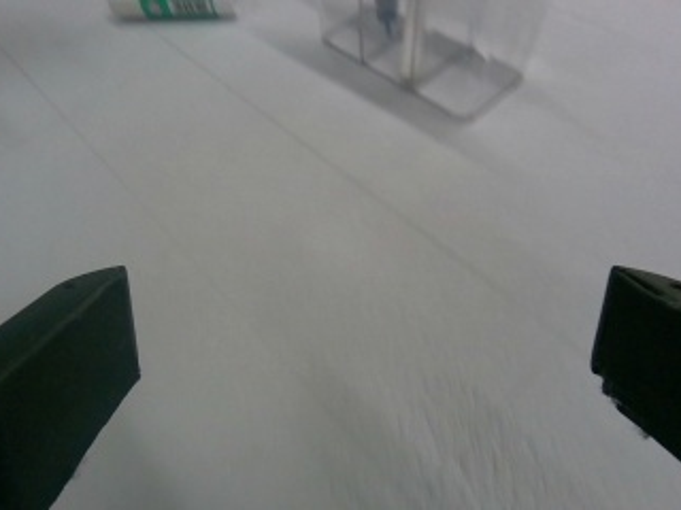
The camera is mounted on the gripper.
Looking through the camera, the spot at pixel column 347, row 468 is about 7.0 in away.
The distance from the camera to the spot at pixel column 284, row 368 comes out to 7.8 in.
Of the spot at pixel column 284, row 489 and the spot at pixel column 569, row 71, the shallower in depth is the spot at pixel column 284, row 489.
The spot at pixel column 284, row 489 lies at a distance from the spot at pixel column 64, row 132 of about 10.0 in.
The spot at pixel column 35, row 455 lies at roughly 2.3 in from the camera.
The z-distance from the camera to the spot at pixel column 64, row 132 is 11.3 in.
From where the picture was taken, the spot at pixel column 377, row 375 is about 7.7 in away.
